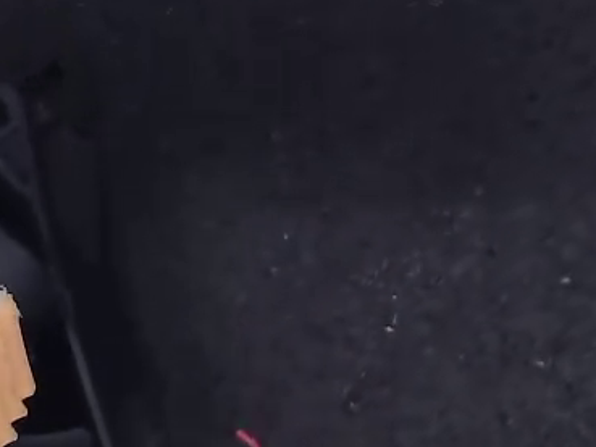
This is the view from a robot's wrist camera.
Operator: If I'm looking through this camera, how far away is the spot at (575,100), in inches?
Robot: 6 in
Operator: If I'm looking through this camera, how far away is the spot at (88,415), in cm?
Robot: 14 cm
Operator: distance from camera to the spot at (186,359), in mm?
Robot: 165 mm
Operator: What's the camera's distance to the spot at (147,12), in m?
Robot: 0.15 m
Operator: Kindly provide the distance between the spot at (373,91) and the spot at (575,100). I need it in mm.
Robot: 35 mm
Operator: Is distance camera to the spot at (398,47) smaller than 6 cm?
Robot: nope
